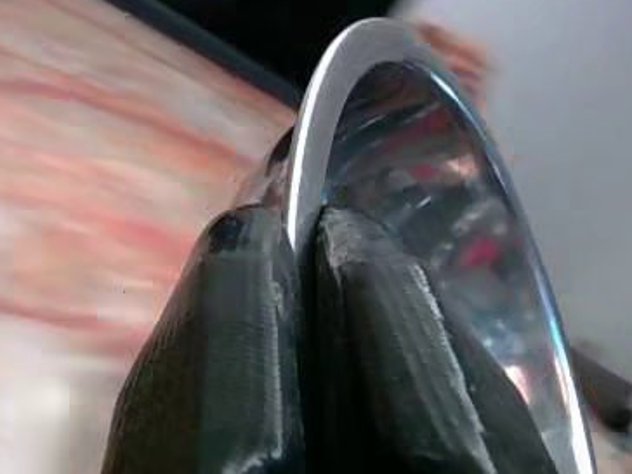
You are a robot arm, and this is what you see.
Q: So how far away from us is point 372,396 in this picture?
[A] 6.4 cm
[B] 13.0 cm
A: [A] 6.4 cm
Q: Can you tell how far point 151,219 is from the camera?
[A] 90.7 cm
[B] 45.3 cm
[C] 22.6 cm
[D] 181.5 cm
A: [B] 45.3 cm
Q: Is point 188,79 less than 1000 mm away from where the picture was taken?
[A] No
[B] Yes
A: [B] Yes
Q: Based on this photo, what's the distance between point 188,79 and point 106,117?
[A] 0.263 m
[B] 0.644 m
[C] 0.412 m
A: [A] 0.263 m
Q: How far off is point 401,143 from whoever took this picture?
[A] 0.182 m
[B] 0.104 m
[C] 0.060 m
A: [A] 0.182 m
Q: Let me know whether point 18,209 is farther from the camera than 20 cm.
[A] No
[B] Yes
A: [B] Yes
